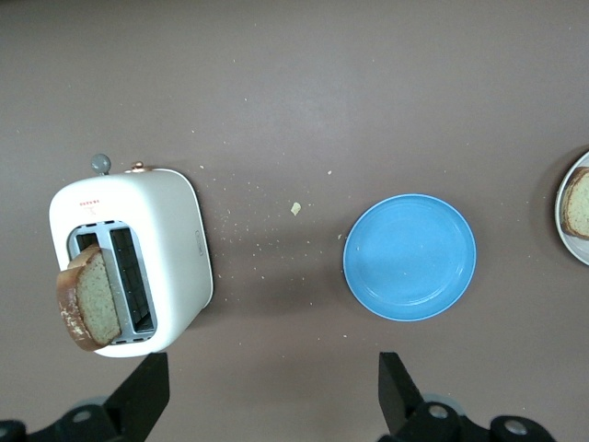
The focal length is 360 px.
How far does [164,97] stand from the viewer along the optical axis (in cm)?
53.2

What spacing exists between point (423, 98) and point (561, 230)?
284 mm

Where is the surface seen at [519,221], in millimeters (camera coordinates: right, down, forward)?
(339, -5, 541)

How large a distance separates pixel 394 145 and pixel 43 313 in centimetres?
64.3

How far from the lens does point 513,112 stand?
20.24 inches

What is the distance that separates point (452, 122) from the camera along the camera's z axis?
0.521m

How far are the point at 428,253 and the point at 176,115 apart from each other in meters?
0.439

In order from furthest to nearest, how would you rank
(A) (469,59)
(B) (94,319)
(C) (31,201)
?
(C) (31,201) > (A) (469,59) > (B) (94,319)

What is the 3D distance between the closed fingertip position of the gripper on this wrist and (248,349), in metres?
0.464

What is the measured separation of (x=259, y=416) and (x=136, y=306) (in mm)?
319

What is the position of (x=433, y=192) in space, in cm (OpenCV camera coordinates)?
(20.6, -4.9, 54.0)

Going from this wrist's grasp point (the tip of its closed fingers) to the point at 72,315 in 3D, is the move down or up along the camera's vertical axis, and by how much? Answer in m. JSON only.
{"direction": "down", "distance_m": 0.029}

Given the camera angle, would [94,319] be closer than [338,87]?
Yes

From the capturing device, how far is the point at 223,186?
55.2 centimetres

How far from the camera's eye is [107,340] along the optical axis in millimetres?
399

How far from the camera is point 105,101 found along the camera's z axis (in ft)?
1.763

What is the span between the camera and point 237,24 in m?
0.510

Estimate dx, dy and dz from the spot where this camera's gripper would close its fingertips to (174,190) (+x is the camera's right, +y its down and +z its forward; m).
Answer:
(-0.155, -0.109, 0.315)

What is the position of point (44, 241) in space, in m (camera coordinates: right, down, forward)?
(-0.416, 0.028, 0.582)

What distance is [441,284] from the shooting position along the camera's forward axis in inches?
21.89

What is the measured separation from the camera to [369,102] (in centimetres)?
52.1

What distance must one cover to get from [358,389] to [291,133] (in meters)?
0.435

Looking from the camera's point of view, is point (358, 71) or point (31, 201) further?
point (31, 201)

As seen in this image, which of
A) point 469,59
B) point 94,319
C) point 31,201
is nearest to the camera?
point 94,319

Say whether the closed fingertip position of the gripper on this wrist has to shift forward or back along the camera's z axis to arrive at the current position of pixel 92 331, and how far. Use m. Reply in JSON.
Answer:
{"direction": "forward", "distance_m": 0.212}

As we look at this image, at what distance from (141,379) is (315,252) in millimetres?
447

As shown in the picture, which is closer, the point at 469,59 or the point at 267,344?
the point at 469,59
